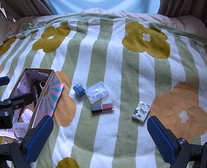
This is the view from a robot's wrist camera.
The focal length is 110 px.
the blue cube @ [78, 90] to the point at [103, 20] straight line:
44.8 cm
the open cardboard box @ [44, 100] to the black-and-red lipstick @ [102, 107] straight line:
20.8 cm
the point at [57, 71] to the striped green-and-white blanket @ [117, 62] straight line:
28.2 cm
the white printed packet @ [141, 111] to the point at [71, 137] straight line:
26.1 cm
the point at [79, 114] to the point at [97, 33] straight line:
44.3 cm
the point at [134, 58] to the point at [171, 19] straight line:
52.0 cm
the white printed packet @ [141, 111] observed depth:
36.2 cm
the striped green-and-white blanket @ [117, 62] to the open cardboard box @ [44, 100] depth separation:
11.6 cm
